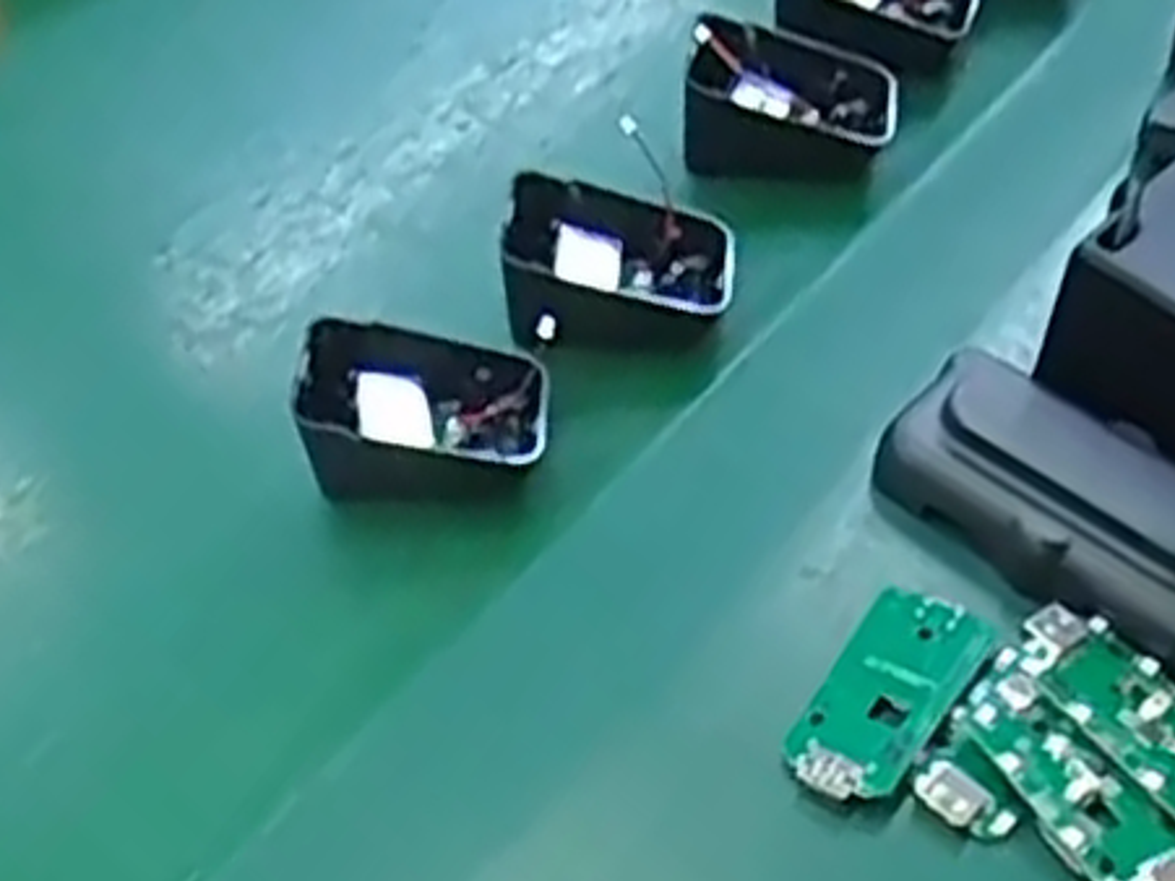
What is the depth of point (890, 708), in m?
0.406
